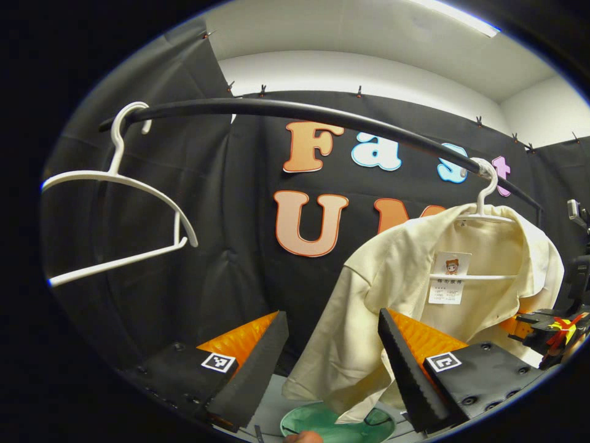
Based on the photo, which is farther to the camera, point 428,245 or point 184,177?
point 184,177

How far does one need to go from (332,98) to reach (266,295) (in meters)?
1.312

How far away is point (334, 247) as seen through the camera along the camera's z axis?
0.879 meters

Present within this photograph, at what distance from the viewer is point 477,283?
0.569 feet

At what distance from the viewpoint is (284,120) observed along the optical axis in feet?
3.077

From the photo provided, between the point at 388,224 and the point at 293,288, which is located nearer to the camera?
the point at 388,224

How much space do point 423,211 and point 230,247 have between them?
3.218ft

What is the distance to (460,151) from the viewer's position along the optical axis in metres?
0.722

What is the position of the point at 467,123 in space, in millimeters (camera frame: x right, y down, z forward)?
(1017, -727, 712)

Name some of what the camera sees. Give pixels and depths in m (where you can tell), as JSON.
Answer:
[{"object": "stand", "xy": [579, 215]}, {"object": "cream shirt", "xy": [383, 271], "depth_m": 0.243}, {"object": "black rail", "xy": [309, 114], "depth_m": 0.148}, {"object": "empty white hanger", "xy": [118, 178]}, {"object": "green hamper", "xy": [324, 424]}]

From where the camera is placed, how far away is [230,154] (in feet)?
3.250

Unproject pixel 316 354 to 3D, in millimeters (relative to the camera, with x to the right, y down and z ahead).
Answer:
(24, 278, 284)

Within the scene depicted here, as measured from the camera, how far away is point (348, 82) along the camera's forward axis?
907 millimetres

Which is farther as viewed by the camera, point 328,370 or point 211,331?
point 211,331

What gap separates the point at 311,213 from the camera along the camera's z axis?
902 millimetres

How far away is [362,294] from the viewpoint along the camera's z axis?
0.249 m

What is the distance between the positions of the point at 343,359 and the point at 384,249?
0.657ft

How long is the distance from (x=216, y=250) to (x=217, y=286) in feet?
0.659
